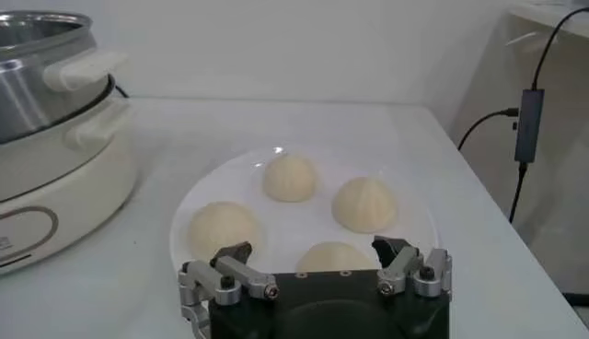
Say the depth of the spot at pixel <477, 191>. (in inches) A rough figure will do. Around 18 inches.
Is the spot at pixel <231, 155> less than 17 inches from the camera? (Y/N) N.
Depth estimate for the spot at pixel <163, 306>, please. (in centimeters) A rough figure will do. The spot at pixel <163, 306> sits about 30 centimeters away.
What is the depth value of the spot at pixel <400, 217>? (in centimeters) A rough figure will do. I'd estimate 39 centimeters.
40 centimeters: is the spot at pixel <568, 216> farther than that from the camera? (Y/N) Y.
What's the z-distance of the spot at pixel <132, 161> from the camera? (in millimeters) 443 millimeters.
